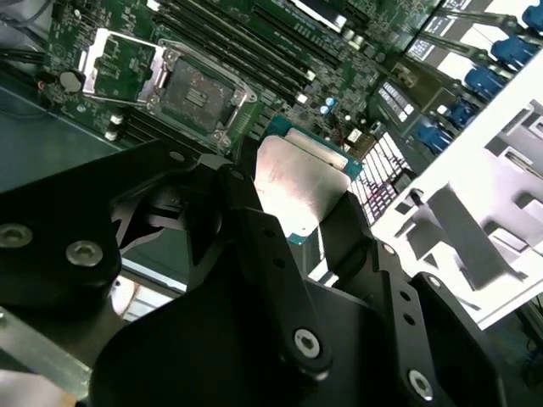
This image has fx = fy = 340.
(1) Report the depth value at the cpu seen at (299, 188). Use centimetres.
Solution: It's about 15 cm away.
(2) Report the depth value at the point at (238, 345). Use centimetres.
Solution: It's about 7 cm away.
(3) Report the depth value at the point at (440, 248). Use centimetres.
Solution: It's about 38 cm away.
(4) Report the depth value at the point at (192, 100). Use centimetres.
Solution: It's about 33 cm away.
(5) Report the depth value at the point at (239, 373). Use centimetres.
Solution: It's about 6 cm away.
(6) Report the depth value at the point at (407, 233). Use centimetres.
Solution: It's about 43 cm away.
